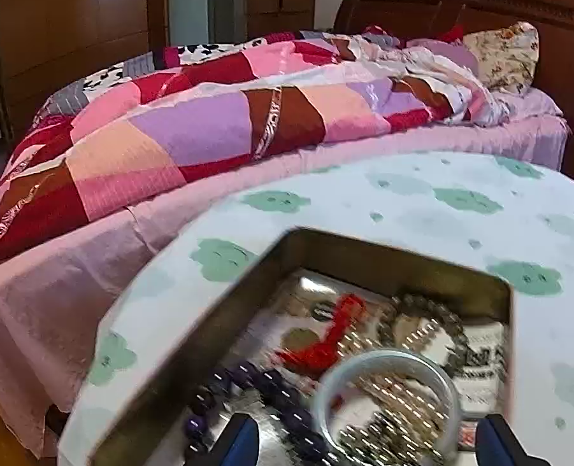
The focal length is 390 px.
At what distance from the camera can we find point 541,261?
11.20 inches

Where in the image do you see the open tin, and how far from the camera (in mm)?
(489, 287), 212 mm

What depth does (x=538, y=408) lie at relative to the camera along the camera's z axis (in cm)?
17.2

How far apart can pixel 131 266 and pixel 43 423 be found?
44.2cm

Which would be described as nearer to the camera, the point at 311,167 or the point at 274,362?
the point at 274,362

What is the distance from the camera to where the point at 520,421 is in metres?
0.17

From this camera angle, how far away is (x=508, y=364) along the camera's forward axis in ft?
0.51

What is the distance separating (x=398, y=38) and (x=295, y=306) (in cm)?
223.6

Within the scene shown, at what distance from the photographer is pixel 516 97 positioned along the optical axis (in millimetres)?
1273

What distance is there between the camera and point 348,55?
136.9 centimetres

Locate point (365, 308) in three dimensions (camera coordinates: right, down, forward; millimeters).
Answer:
(48, 46, 232)

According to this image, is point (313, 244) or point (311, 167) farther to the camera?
point (311, 167)

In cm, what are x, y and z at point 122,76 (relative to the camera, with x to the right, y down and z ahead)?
(-77.4, -74.4, 160.1)

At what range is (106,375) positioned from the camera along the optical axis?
0.21m

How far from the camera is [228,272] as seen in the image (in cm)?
28.7

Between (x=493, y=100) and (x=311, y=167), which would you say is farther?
(x=493, y=100)

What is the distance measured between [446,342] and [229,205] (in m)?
0.23

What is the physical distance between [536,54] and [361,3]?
1.45 meters
